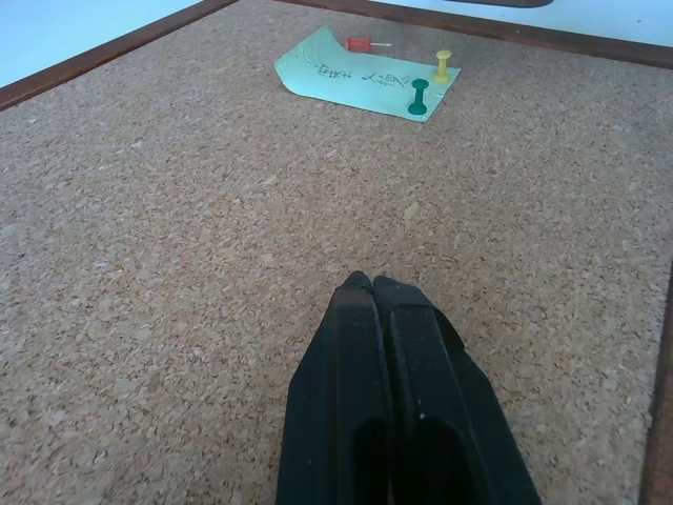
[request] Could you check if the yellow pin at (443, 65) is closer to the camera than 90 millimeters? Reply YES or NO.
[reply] NO.
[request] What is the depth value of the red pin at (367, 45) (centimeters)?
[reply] 21.3 centimeters.
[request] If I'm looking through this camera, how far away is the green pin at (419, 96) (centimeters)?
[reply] 16.5 centimeters.
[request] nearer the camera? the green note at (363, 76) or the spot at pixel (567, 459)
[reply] The spot at pixel (567, 459).
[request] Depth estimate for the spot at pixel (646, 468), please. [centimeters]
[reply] 7.9 centimeters.
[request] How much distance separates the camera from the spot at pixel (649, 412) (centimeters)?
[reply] 8.6 centimeters.
